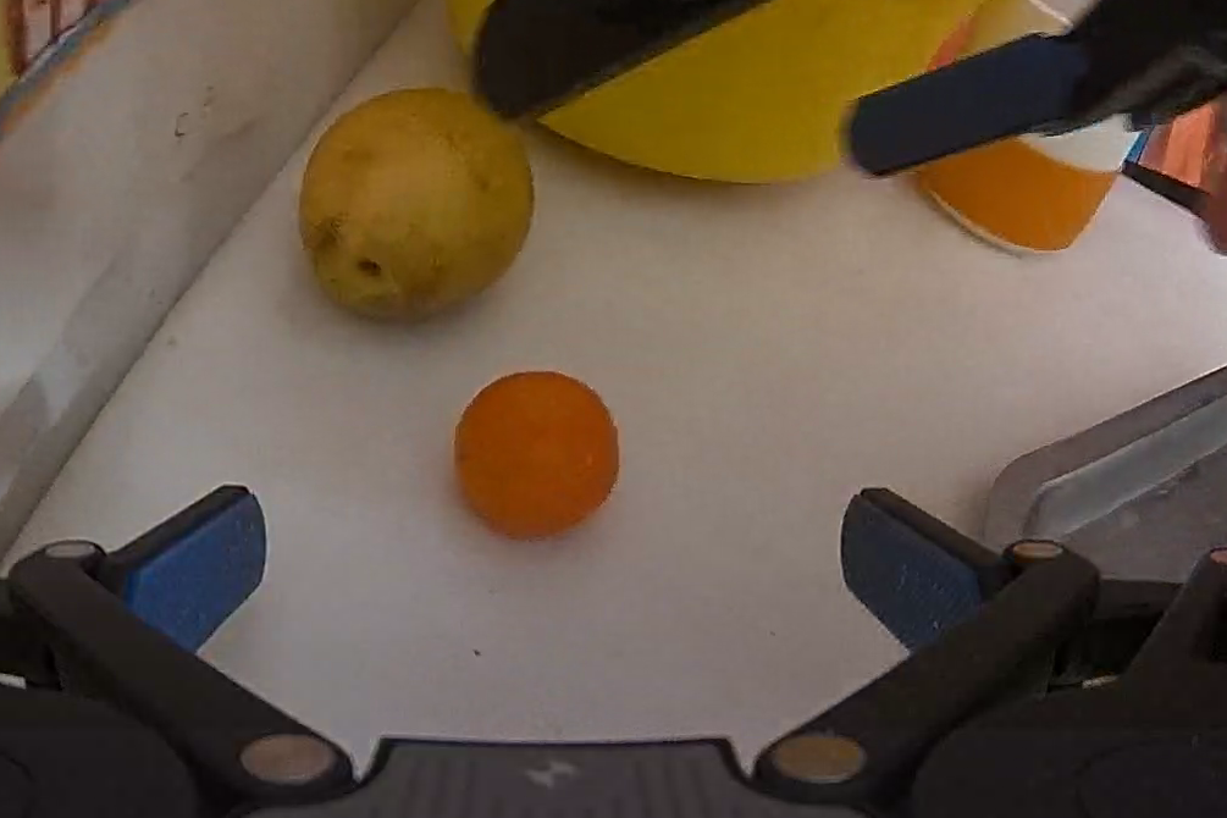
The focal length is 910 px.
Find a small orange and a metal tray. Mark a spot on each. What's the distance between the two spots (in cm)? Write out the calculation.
Small orange: pixel (537, 453), depth ≈ 16.5 cm
Metal tray: pixel (1194, 506), depth ≈ 21.7 cm
Offset in the image plane ≈ 20.0 cm
Depth offset = 21.7 - 16.5 = 5.2 cm
Total distance = √(offset in the image plane² + depth offset²) = √(20.0² + 5.2²) = 20.7 cm
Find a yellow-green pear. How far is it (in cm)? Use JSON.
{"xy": [415, 203], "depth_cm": 19.1}
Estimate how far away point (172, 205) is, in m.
0.183
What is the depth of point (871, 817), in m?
0.051
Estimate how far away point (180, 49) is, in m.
0.164
